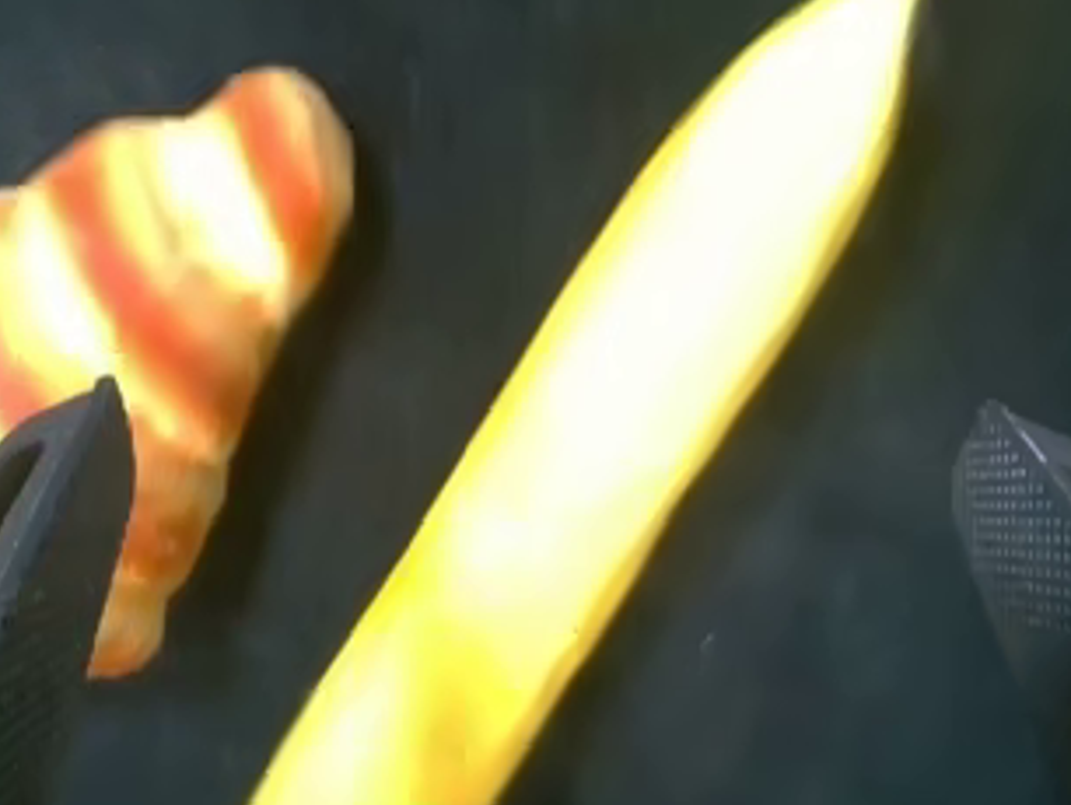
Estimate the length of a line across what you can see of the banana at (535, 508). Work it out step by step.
Actual span ≈ 3.4 cm
Endpoints: (460, 462), (635, 571)
Apparent span = √((635 - 460)² + (571 - 462)²) = 206 px
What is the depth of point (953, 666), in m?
0.21
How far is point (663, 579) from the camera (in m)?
0.21
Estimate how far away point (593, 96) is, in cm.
19.7
